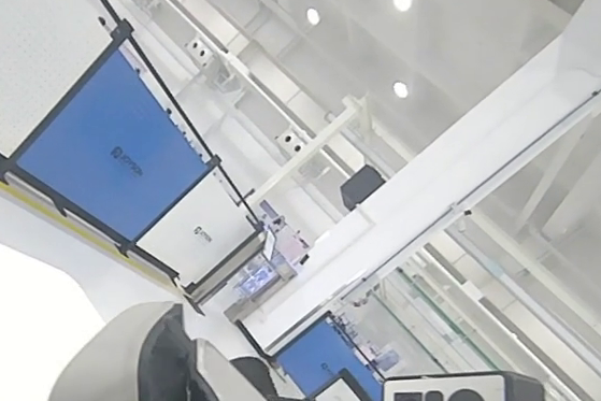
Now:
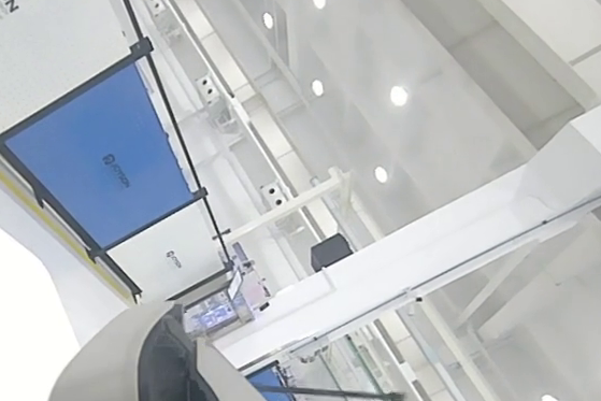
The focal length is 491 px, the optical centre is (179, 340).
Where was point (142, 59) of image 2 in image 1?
[125, 43]
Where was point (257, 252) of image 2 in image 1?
[286, 205]
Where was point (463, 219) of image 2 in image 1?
[502, 113]
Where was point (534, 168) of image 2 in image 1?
[572, 36]
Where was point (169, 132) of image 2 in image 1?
[168, 109]
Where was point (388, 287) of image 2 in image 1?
[432, 208]
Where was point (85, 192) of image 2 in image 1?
[105, 189]
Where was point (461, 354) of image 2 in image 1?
[527, 259]
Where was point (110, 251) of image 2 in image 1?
[139, 241]
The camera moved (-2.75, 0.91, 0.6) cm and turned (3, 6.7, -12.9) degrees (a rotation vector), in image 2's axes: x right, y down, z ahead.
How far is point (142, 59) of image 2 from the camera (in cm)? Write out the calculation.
Same point in image 1: (125, 43)
Lens distortion: small
Corrected for the turn = (125, 43) rotated by (-3, -6.7, 12.9) degrees = (133, 63)
Disparity in x = 133 - 142 = -9 px, too small to triangulate
Depth ≈ 245.3 cm
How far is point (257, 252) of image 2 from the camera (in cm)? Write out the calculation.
Same point in image 1: (286, 205)
Lens distortion: small
Corrected for the turn = (286, 205) rotated by (-3, -6.7, 12.9) degrees = (250, 255)
Disparity in x = 250 - 257 = -7 px, too small to triangulate
Depth ≈ 505.6 cm
